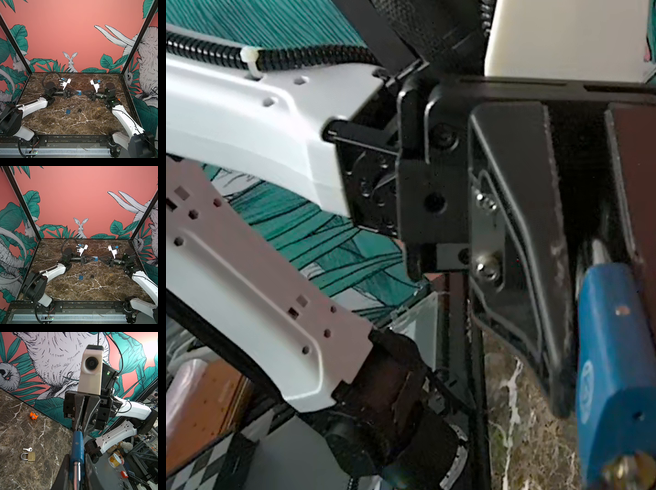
Estimate the distance from the camera to point [228, 214].
a: 26.1 cm b: 50.3 cm
b
please estimate depth for the blue padlock @ [619, 376]
a: 4.8 cm b: 2.3 cm c: 10.0 cm d: 21.0 cm
c
Could you estimate how far point [270, 484] is from the camera?
a: 81.2 cm b: 173.1 cm
a
Based on this photo, what's the distance between the blue padlock @ [619, 376] and point [516, 336]?
a: 12.7 cm b: 6.9 cm c: 3.8 cm
b
How far off is point [487, 256] from whoever took this picture?
a: 18.4 cm b: 40.5 cm
a
Compute the depth of point [635, 184] in camera coordinates.
a: 14.6 cm b: 3.1 cm c: 1.5 cm d: 6.8 cm
a
